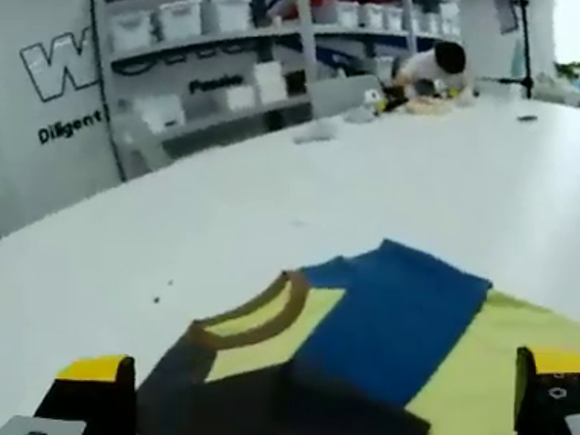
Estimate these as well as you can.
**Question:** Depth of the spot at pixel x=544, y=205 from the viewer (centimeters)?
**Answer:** Somewhere near 40.0 centimeters.

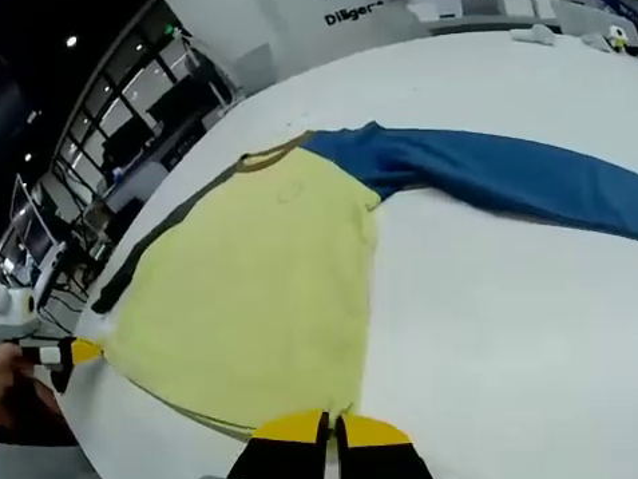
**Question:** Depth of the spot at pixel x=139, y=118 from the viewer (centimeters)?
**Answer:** Somewhere near 238.6 centimeters.

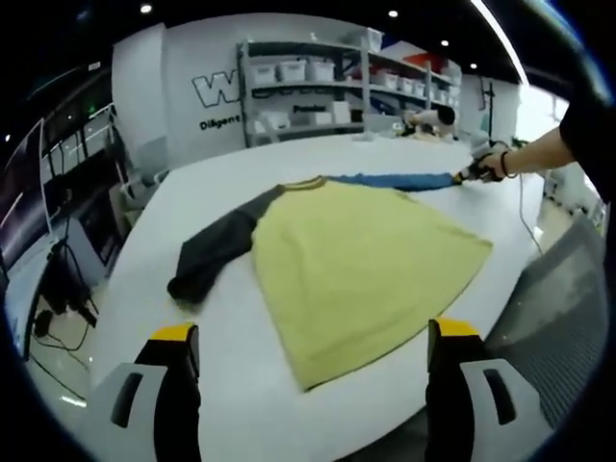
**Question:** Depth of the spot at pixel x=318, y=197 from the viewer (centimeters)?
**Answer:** Somewhere near 43.9 centimeters.

